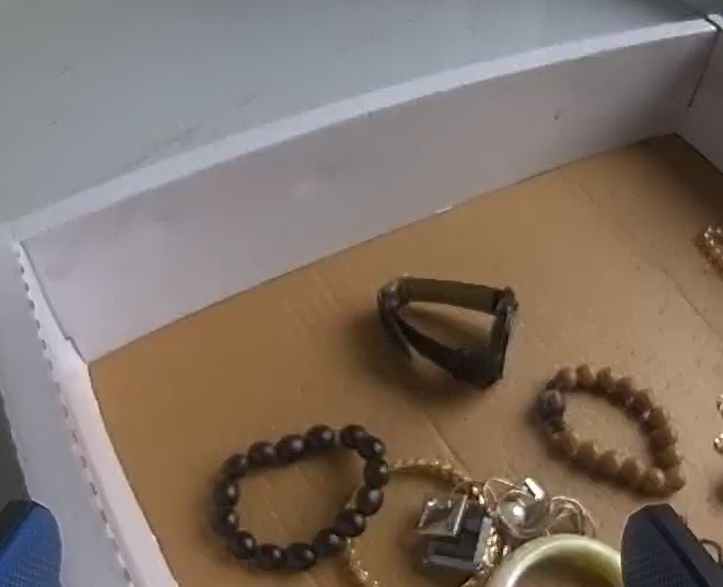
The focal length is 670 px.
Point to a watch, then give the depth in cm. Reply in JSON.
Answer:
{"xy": [450, 331], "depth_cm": 33.6}

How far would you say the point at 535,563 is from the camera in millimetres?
252

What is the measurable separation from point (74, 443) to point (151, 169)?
126 millimetres

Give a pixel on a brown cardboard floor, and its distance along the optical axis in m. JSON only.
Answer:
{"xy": [223, 348], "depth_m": 0.323}

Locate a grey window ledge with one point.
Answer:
[234, 31]

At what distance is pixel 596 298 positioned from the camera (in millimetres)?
357

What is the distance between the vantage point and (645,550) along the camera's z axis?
0.318 ft

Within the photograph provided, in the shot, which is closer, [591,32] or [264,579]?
[264,579]

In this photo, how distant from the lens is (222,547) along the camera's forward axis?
261 mm

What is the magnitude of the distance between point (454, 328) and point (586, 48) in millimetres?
177

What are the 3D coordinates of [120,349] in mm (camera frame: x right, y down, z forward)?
(-119, 27, 318)

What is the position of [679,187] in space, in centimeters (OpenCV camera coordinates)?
(21.9, -7.4, 42.4)

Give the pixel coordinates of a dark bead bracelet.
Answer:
(300, 495)

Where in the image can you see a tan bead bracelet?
(611, 430)

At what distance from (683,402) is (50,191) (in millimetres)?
392

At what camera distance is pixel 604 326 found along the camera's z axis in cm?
34.6

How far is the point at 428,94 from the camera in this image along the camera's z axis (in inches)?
12.22

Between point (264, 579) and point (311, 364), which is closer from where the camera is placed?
point (264, 579)

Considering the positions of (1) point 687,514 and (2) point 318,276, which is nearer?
(1) point 687,514

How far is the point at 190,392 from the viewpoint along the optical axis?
306 mm

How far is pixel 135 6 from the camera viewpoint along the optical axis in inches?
22.16

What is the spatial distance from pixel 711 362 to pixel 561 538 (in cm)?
14.8
